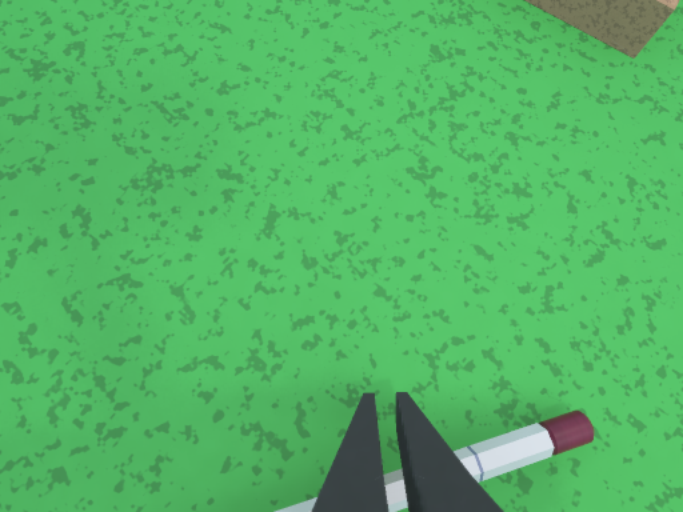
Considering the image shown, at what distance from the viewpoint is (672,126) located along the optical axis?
198 mm

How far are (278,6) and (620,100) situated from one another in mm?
133

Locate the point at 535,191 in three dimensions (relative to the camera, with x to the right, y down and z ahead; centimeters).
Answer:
(6.5, -2.2, 18.2)

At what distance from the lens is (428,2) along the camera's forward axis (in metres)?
0.210

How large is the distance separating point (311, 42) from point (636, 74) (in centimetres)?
12.4

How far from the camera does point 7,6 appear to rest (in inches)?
7.56

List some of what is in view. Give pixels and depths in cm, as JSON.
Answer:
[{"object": "pencil", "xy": [498, 454], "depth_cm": 14.1}]

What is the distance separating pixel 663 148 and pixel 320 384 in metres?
0.148

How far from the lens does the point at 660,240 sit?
17.9 cm

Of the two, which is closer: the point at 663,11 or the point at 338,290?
the point at 338,290

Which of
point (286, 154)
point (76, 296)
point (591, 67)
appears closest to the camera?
point (76, 296)

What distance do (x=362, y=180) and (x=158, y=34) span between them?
92 mm

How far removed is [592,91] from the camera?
0.201m

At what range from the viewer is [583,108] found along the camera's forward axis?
197mm

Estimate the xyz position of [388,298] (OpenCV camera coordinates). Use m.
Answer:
(0.014, 0.013, 0.164)

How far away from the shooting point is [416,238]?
0.172 meters

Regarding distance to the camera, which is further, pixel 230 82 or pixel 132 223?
pixel 230 82

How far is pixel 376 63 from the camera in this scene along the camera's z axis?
0.197 m
